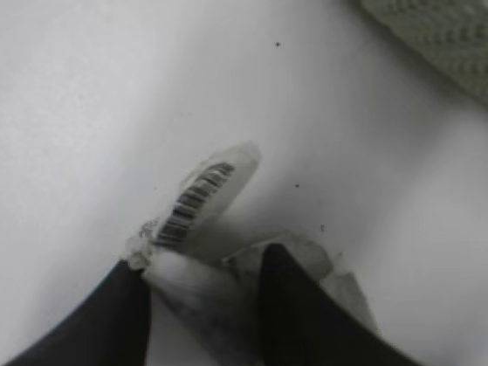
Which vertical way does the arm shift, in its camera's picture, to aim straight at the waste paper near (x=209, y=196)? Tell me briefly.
Up, as the camera sees it.
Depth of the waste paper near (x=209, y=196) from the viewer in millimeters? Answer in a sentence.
The waste paper near (x=209, y=196) sits about 108 mm away.
